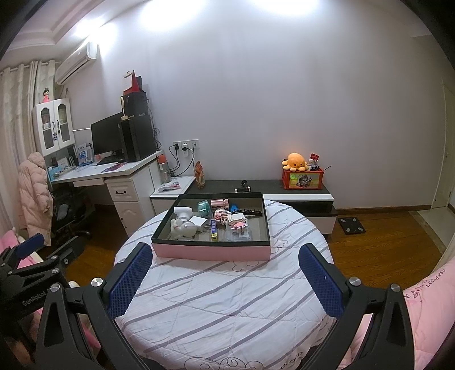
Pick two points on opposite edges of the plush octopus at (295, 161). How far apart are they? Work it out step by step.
True size ≈ 14.2 cm
Edges: (295, 152), (295, 171)
Apparent size = 171 − 152 = 19 px
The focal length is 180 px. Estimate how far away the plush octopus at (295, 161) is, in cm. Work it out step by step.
Distance = focal length × true size / apparent size = 180 × 14.2 / 19 = 134.5 cm
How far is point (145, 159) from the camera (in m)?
1.317
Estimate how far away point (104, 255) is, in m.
1.329
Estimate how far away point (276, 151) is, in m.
1.429
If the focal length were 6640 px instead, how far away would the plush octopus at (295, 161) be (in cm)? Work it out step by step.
Distance = focal length × true size / apparent size = 6640 × 14.2 / 19 = 4962.5 cm
